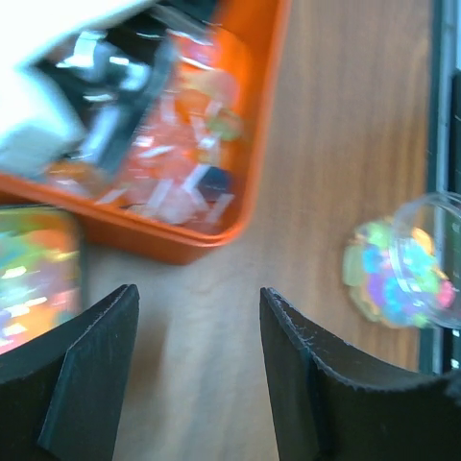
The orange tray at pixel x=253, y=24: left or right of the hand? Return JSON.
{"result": "right"}
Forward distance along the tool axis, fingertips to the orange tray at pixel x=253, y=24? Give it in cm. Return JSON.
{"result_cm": 20.6}
